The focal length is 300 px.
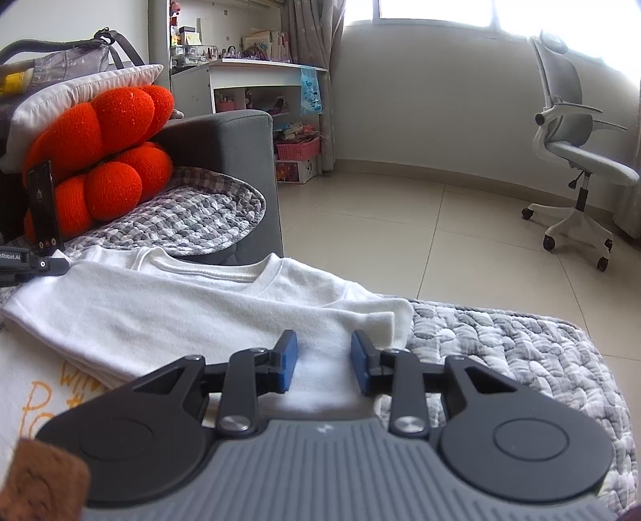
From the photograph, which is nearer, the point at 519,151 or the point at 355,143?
the point at 519,151

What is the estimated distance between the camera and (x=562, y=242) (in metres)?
1.079

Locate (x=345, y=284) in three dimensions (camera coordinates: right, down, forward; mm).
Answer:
(17, 14, 219)

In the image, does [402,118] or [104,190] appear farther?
[402,118]

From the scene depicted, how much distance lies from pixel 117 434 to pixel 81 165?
0.568 m

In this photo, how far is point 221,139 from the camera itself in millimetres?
521

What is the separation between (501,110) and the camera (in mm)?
1375

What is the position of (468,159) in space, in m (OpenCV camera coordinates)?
(0.920, -0.665, 1.628)

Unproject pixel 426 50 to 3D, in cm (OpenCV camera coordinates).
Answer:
(63.5, -131.4, 138.6)

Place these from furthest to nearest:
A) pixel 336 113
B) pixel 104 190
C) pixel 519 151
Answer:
pixel 336 113 → pixel 519 151 → pixel 104 190

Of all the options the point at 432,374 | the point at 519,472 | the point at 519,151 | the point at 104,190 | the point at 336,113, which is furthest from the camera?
the point at 336,113

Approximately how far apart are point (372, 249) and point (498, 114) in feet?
4.123

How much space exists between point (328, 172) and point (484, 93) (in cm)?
118.5

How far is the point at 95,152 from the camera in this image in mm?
391

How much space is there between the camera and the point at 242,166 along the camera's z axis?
0.588 meters

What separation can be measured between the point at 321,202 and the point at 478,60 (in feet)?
4.336

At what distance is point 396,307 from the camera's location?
0.179 m

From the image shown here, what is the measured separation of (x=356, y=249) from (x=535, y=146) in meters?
0.963

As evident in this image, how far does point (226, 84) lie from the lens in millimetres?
1008

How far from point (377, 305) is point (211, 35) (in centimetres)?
181.2

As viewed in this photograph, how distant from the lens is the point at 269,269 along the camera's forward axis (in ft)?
0.774

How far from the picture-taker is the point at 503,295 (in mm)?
833

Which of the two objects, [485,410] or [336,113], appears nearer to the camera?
[485,410]
